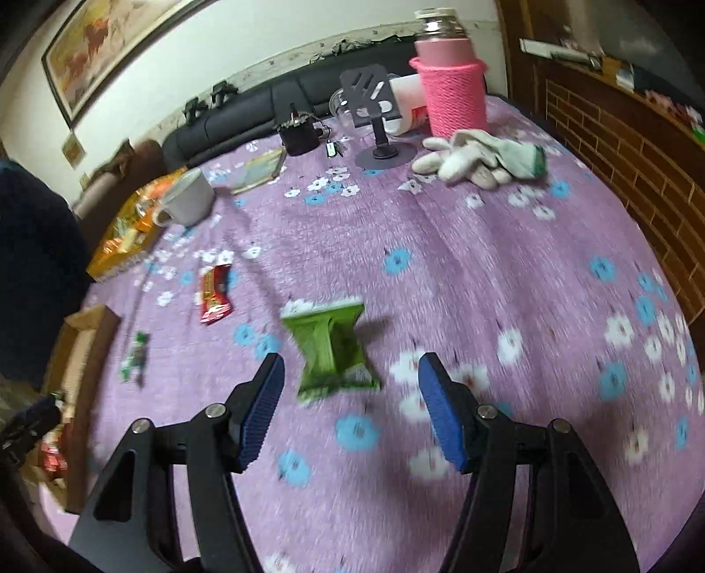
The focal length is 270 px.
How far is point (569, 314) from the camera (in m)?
0.13
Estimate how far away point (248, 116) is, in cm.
110.2
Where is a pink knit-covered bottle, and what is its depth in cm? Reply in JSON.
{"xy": [452, 84], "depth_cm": 21.5}
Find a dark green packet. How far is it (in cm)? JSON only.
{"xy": [333, 351], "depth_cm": 14.6}
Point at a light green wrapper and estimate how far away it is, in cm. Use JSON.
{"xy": [135, 362], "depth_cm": 21.1}
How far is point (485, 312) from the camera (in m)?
0.16
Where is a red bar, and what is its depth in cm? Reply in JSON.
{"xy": [215, 294], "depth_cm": 23.2}
